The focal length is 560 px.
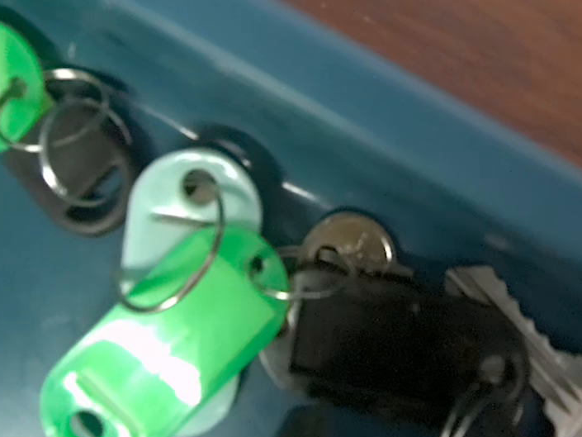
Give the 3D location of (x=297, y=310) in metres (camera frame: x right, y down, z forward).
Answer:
(0.002, 0.014, 0.103)

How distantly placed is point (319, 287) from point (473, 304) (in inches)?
1.09

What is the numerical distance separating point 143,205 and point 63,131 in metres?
0.020

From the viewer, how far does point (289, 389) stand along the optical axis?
4.13 inches

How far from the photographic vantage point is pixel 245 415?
113mm

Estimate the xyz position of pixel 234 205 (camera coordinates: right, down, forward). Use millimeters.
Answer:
(-9, -3, 102)

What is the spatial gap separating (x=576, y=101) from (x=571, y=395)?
53mm

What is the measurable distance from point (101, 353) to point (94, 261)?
0.018 m

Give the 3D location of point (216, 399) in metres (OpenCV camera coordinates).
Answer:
(-0.012, 0.029, 0.109)

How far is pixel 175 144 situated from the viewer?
0.356ft

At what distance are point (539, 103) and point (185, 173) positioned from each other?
0.232 feet

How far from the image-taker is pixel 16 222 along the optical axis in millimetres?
114

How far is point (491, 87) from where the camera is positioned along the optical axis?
10.7 centimetres

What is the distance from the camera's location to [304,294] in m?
0.103

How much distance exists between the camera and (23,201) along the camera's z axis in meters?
0.113

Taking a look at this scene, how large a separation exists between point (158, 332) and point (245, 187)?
0.026 meters

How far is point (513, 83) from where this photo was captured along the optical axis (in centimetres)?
10.7

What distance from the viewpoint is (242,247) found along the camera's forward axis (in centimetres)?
10.1
